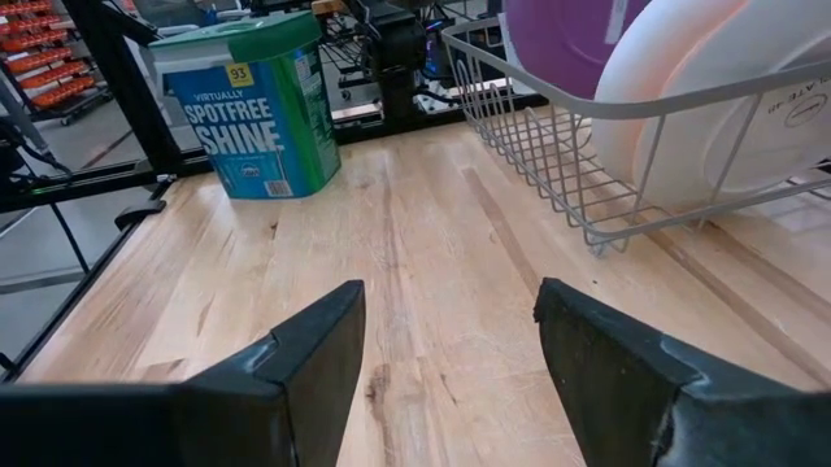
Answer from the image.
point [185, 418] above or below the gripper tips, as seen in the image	Below.
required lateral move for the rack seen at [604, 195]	Right.
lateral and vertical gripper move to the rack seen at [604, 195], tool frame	Right: 18 cm / down: 5 cm.
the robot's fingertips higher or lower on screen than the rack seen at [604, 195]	Lower.
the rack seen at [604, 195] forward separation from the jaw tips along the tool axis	31 cm.
